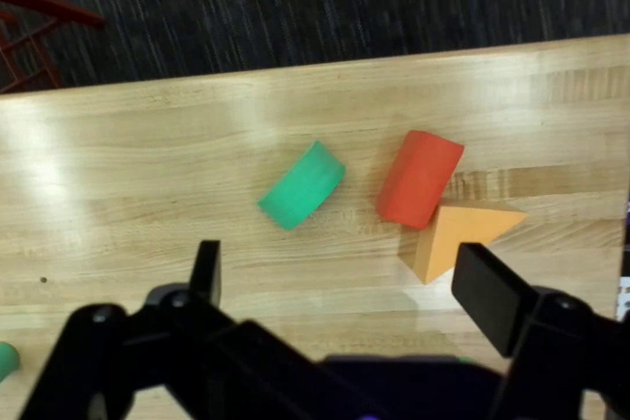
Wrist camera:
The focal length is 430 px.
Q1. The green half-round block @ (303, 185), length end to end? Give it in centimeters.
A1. Around 7.7 centimeters long.

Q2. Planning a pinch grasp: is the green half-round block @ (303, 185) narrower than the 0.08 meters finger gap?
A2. Yes

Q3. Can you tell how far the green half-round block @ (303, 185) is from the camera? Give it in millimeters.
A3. The green half-round block @ (303, 185) sits about 354 millimeters away.

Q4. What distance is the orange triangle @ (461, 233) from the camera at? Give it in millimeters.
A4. About 357 millimeters from the camera.

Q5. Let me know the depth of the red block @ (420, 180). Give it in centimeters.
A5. Its depth is about 34.8 centimeters.

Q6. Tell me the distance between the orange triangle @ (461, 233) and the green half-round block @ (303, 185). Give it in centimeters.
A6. roughly 13.9 centimeters

